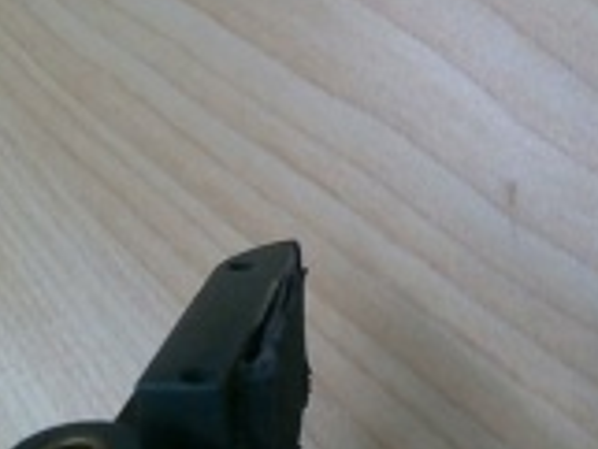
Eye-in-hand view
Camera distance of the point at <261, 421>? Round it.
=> 7 cm.
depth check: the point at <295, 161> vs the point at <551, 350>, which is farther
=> The point at <295, 161>.
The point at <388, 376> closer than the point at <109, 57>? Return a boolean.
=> True
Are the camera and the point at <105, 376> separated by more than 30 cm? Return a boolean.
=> False
